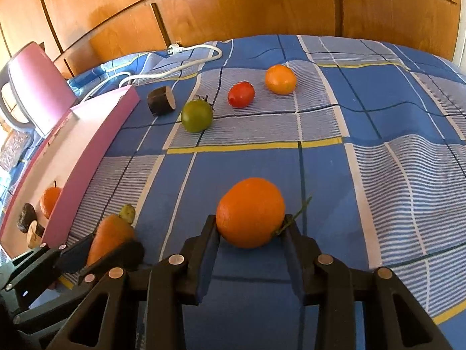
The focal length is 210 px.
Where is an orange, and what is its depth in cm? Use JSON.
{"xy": [251, 213], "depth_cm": 9.9}
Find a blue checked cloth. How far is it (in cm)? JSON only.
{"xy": [388, 166], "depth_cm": 13.3}
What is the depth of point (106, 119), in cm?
20.9
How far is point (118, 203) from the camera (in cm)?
15.8
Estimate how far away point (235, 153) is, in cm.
17.4
